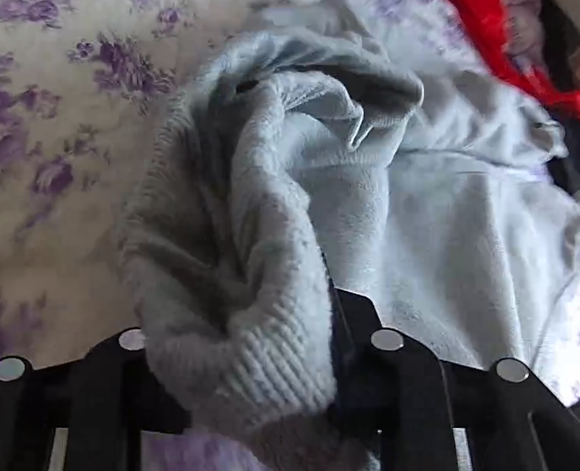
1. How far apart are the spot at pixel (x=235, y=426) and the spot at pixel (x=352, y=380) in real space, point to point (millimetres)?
24 mm
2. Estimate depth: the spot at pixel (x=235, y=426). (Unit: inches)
2.8 in
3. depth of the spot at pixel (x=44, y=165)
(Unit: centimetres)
16.2 cm
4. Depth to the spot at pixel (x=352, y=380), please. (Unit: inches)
3.1 in
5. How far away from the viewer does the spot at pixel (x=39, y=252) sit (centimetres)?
14.9 cm
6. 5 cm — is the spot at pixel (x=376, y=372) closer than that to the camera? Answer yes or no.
No
